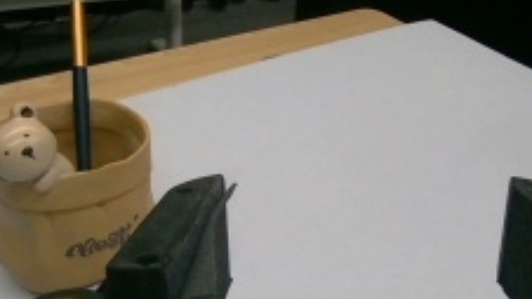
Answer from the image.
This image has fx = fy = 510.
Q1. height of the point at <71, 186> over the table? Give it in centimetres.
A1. 7.3 cm

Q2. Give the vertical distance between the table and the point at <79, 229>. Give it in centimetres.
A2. 4.7 cm

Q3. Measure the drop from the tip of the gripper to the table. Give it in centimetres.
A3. 16.1 cm

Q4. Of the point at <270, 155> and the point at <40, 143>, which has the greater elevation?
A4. The point at <40, 143>

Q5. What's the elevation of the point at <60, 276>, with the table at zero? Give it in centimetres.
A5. 1.7 cm

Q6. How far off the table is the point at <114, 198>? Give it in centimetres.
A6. 5.8 cm

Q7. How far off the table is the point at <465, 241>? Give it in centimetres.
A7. 0.0 cm

